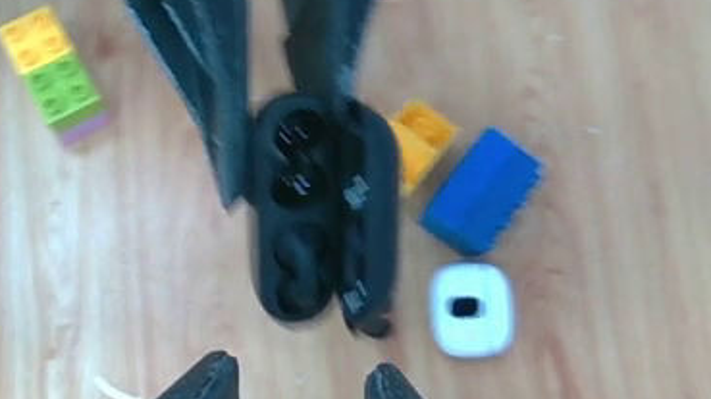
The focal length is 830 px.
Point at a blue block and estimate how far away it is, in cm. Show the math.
Location: (486, 191)
Edge pixels: (448, 243), (517, 146)
Span in pixels = sqrt((517 - 448)^2 + (243 - 146)^2) = 119 px
True span ≈ 7.0 cm
Distance from the camera = focal length * true span / span in pixels = 830 * 7.0 / 119 = 48.8 cm
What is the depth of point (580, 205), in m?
0.508
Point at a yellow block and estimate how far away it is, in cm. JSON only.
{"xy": [37, 43], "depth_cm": 45.7}
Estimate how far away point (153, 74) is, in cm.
50.0
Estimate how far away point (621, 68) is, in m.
0.527
